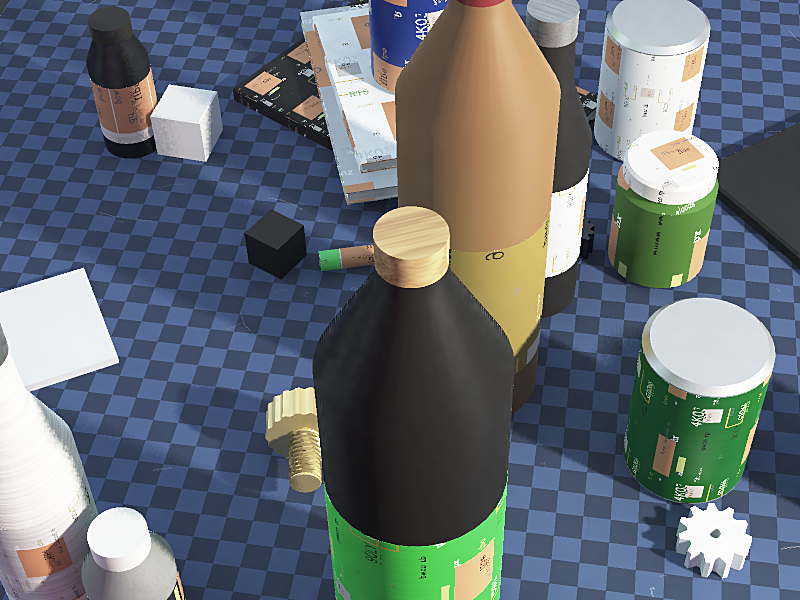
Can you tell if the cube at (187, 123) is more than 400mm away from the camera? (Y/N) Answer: Y
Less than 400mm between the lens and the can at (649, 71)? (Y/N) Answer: N
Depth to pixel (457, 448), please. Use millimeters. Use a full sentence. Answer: From the lens, pixel (457, 448) is about 562mm away.
